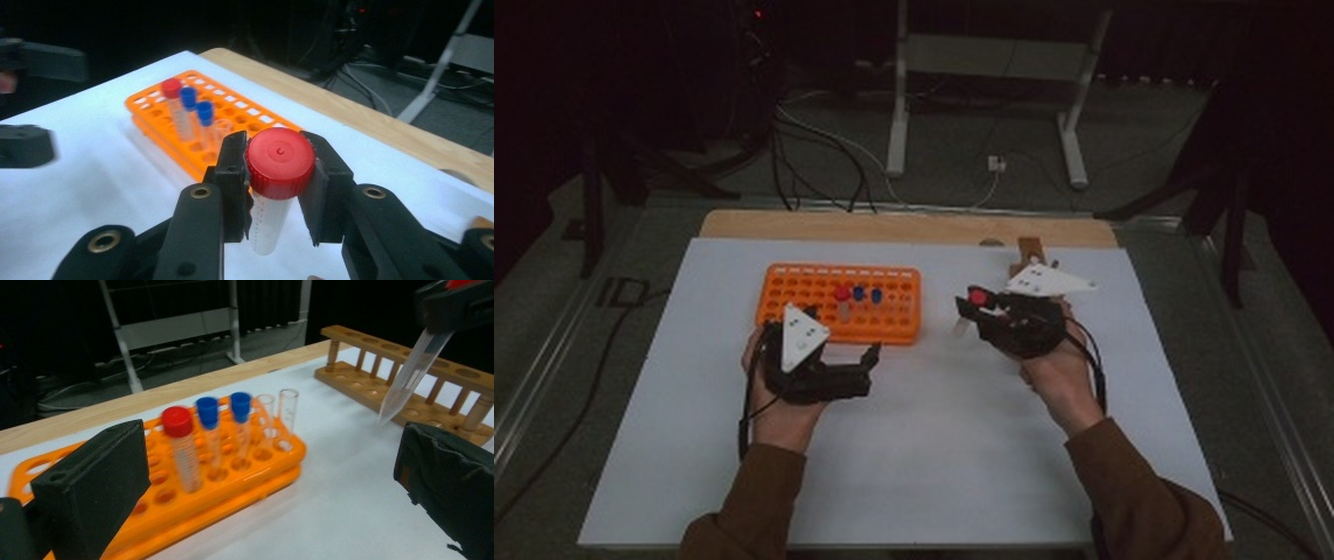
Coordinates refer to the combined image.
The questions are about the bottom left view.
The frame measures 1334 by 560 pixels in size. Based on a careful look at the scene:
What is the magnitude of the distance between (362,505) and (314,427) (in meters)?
0.12

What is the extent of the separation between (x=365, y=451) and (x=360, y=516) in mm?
90

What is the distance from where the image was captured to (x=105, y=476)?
6.6 cm

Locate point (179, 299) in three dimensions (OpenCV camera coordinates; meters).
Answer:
(-0.485, -0.862, 1.791)

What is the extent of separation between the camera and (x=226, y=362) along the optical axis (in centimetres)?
193.1

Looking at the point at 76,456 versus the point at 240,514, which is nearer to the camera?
the point at 76,456

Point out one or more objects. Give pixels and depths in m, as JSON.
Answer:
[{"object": "orange rack", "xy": [175, 508], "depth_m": 0.189}, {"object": "wooden rack", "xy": [358, 380], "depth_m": 0.403}]

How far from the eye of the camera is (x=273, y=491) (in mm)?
256

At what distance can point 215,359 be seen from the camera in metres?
1.97

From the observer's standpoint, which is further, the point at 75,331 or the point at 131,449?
the point at 75,331

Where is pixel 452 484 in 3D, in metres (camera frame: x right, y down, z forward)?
(0.054, 0.017, 0.066)

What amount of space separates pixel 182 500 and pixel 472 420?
0.31 meters

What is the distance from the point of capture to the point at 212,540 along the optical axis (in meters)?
0.22

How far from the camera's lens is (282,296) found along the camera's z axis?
2377mm

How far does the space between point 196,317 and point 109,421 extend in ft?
4.72

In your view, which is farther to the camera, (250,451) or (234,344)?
(234,344)

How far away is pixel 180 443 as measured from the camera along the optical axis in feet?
0.54

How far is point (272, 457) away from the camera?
228 mm
